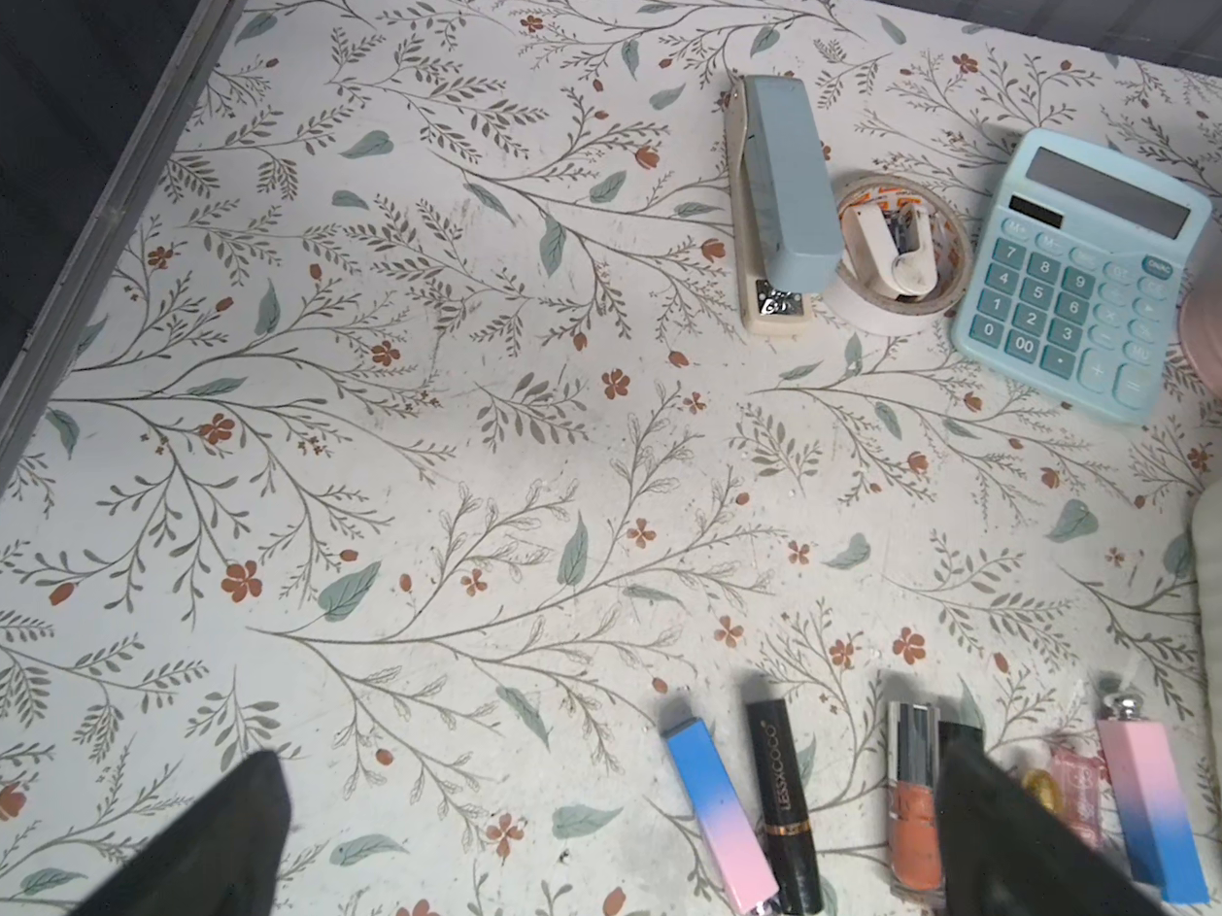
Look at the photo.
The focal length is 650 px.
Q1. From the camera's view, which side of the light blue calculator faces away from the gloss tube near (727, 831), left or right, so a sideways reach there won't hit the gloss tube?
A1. right

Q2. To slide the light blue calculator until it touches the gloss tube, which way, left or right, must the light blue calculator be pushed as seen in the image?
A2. left

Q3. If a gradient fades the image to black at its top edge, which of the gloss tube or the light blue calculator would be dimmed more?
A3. the light blue calculator

